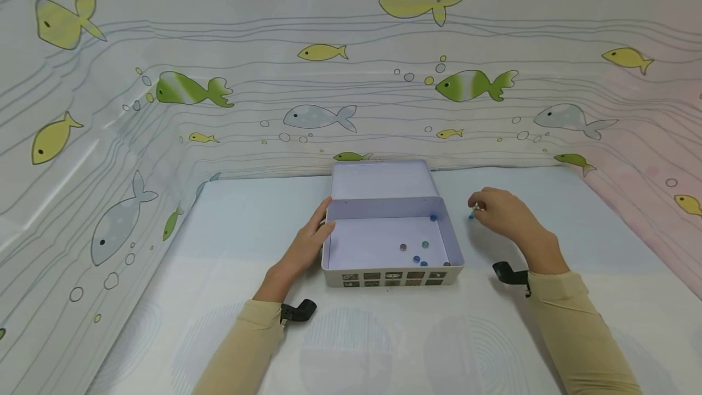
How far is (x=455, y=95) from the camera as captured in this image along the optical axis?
0.552 meters

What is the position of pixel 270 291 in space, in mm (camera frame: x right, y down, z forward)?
(-139, 169, 415)

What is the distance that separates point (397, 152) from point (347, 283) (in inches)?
14.99

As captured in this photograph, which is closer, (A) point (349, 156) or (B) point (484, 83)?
(B) point (484, 83)

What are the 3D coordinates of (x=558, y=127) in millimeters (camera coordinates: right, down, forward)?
(501, -192, 636)

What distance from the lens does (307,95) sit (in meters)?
0.543

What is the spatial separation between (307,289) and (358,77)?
0.473 m

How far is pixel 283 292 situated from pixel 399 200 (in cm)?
31.6

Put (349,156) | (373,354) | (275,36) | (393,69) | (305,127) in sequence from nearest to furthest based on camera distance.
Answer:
1. (373,354)
2. (275,36)
3. (393,69)
4. (305,127)
5. (349,156)

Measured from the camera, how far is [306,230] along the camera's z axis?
18.95 inches

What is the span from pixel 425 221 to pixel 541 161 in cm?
40.1

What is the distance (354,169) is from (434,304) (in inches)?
14.60

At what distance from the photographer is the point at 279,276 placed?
1.400ft

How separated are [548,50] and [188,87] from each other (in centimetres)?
71.3

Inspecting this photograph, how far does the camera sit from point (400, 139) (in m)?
0.638

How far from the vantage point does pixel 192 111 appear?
1.794ft

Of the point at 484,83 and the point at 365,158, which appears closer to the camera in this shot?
the point at 484,83

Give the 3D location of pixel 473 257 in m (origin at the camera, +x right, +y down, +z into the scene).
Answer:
(0.239, 0.135, 0.523)

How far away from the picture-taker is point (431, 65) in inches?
20.08

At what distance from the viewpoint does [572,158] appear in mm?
680

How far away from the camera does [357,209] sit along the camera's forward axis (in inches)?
22.62

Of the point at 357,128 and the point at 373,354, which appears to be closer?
the point at 373,354

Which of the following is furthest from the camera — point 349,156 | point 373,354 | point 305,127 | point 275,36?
point 349,156
